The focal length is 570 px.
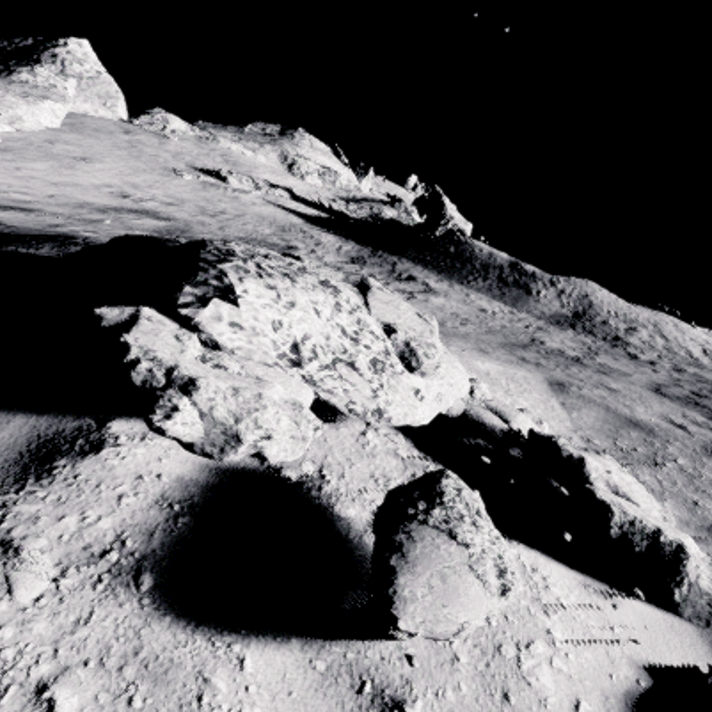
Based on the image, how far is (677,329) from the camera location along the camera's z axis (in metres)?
30.4

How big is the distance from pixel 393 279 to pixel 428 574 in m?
25.3

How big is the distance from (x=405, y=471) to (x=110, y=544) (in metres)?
1.86

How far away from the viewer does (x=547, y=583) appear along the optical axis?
10.3ft

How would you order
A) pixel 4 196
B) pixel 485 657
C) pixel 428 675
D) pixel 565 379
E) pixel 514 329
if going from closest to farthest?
pixel 428 675 → pixel 485 657 → pixel 565 379 → pixel 514 329 → pixel 4 196

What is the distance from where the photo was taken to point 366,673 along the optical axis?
2.23m

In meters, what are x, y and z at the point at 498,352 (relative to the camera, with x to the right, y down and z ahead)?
(3.08, -0.06, 11.85)

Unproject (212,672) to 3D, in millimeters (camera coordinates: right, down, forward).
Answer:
(-509, 1151, 2085)

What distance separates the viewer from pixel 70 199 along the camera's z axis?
23.3 m

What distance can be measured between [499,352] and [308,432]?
9.92 meters

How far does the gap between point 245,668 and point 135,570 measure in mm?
637

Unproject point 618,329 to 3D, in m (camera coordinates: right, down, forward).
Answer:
(12.39, -1.24, 25.32)

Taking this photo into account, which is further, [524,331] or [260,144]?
[260,144]

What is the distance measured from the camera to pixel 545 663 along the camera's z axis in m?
2.50

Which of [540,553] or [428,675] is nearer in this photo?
[428,675]

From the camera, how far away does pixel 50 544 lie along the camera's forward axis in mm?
2452

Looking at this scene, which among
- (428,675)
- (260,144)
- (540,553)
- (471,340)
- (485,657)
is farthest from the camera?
(260,144)

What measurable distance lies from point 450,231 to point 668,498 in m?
34.5

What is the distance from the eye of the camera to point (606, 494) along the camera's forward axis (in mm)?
3677

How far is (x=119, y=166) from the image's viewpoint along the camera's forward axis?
3276 centimetres

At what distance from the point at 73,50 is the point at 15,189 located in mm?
34166

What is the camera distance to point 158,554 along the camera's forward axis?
2.54m

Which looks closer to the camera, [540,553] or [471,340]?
[540,553]
